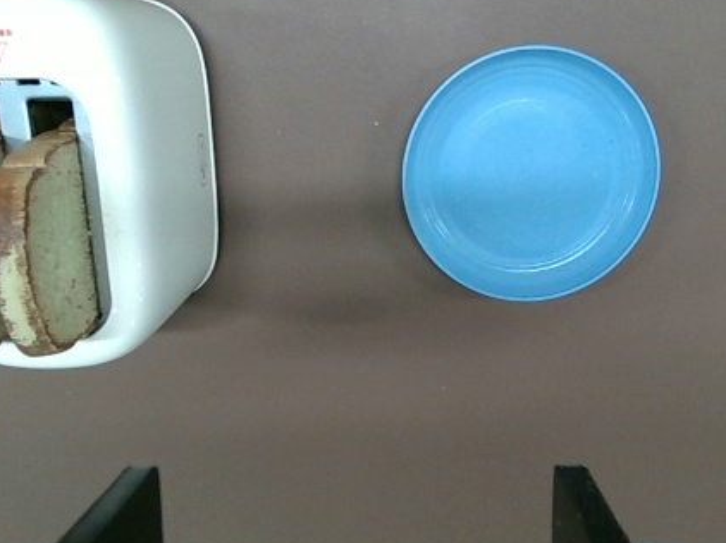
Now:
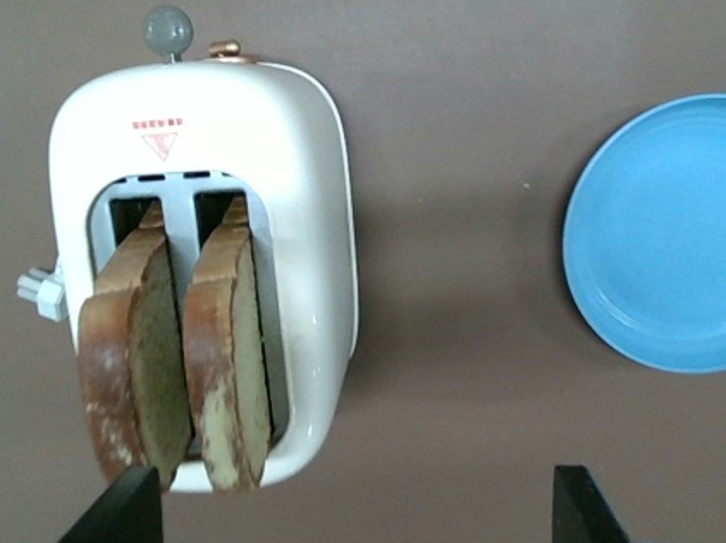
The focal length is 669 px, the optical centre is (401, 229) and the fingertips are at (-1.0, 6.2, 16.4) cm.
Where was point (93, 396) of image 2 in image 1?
out of view
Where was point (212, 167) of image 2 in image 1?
[41, 76]
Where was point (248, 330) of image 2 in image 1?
[66, 219]
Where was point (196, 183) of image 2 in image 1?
[28, 89]
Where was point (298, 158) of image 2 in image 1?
[120, 73]
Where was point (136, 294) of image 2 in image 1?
out of view
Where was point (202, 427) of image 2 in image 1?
out of view
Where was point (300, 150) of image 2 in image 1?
[123, 65]
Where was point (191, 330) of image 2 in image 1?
out of view
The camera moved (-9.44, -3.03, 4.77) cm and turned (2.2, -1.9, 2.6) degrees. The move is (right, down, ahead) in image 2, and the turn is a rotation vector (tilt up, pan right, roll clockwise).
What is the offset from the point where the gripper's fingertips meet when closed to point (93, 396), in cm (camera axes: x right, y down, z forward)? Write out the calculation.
In image 1: out of view, so can't triangulate
Depth by eye ≈ 25.6 cm
Right of the camera ≈ -11.9 cm
Down from the camera ≈ 6.5 cm
From the fingertips = (right, down, depth) - fingertips = (-11.9, 6.5, 25.6) - (-1.0, 6.2, 16.4) = (-10.9, 0.3, 9.2) cm
Between the fingers? no
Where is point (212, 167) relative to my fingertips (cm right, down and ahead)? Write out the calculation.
In image 1: (41, 76)
Lens distortion: small
Without the rotation = (41, 76) rotated by (-2.2, 1.9, -2.6) degrees = (66, 121)
Parallax in x = 66 - 212 = -146 px
Pixels from centre = 66 - 401 = -335 px
Depth = (focal length · move right - pixels from centre · move ahead) / parallax = (669 · (-9.44) - (-335) · 4.77) / (-146) = (-6315.36 - (-1597.95)) / (-146) = -4717.41 / (-146) = 32.3 cm
Right of the camera = (x - centre x) · depth / focal length = (212 - 401) · 32.3 / 669 = -9.1 cm
Down from the camera = (y - centre y) · depth / focal length = (167 - 229) · 32.3 / 669 = -3.0 cm
From the fingertips = (right, down, depth) - fingertips = (-9.1, -3.0, 32.3) - (-1.0, 6.2, 16.4) = (-8.1, -9.2, 15.9) cm
Between the fingers? no
